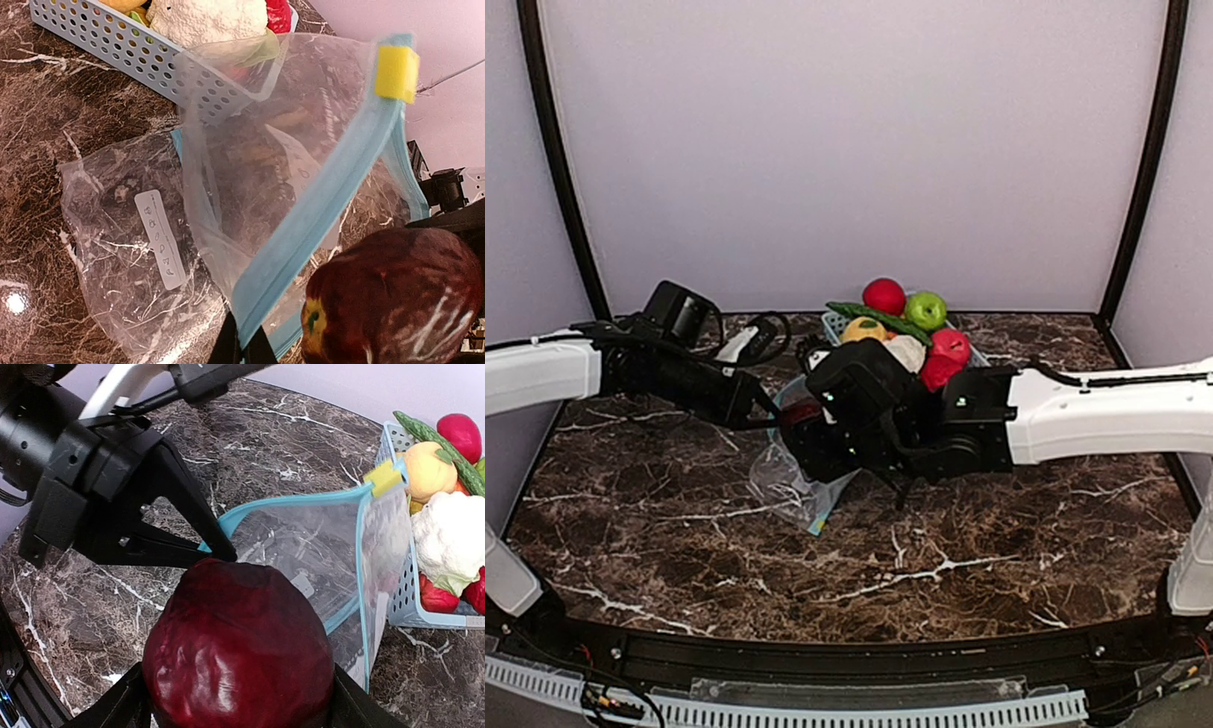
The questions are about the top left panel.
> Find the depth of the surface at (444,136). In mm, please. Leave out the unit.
565
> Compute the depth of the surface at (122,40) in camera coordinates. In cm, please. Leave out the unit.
20.0
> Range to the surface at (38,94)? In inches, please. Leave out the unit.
7.7
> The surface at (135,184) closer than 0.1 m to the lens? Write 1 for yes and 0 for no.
0
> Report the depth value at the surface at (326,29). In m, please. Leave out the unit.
0.517
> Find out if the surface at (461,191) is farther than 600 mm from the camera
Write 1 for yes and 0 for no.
0
